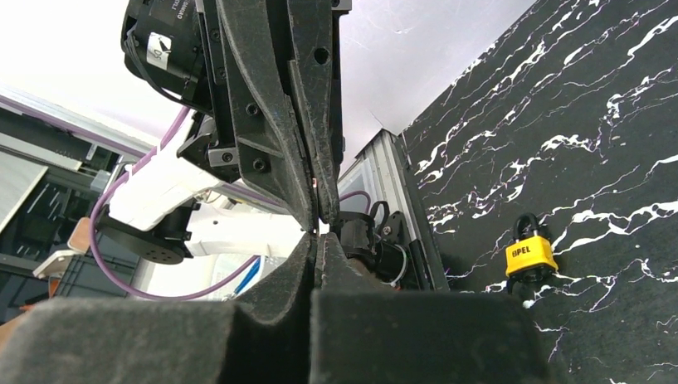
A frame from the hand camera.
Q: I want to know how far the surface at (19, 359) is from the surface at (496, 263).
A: 0.473m.
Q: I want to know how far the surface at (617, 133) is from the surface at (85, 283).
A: 2.434m.
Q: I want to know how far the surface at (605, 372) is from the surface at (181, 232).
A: 0.484m.
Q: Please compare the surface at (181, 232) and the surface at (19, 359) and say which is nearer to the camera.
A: The surface at (19, 359).
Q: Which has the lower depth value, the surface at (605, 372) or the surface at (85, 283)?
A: The surface at (605, 372).
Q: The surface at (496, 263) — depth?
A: 0.441m.
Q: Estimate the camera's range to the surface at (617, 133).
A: 0.385m.
